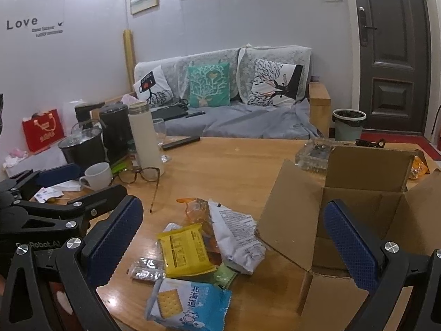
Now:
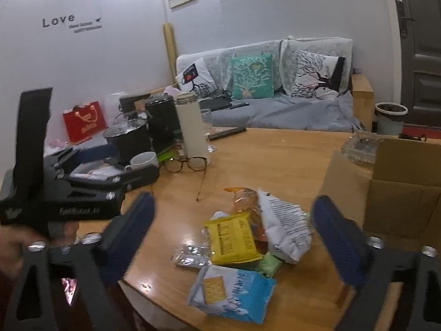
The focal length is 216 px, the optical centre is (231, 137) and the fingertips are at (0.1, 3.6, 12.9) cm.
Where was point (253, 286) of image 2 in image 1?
[208, 298]
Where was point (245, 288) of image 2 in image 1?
[200, 301]
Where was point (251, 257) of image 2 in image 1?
[205, 269]
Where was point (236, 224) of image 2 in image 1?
[189, 236]
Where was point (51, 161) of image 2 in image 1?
[9, 185]
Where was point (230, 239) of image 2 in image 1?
[183, 251]
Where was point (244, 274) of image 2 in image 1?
[198, 287]
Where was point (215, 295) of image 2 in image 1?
[171, 309]
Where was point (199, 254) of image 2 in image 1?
[153, 267]
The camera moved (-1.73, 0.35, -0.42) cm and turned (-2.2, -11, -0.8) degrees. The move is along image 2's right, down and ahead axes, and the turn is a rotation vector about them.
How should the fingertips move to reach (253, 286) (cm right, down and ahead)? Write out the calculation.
Same point in image 1: (208, 298)
Lens distortion: too large to triangulate
Depth ≈ 22.5 cm
Right of the camera ≈ 2.8 cm
Down from the camera ≈ 18.8 cm
Offset = (right, down, depth) - fingertips = (2.8, 18.8, 22.5) - (0.1, 3.6, 12.9) = (2.7, 15.2, 9.6) cm
Between the fingers? no
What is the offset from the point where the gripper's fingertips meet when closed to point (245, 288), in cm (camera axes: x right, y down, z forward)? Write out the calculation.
Same point in image 1: (200, 301)
Lens distortion: too large to triangulate
Depth ≈ 22.2 cm
Right of the camera ≈ 1.8 cm
Down from the camera ≈ 18.9 cm
Offset = (right, down, depth) - fingertips = (1.8, 18.9, 22.2) - (0.1, 3.6, 12.9) = (1.7, 15.3, 9.3) cm
Between the fingers? no
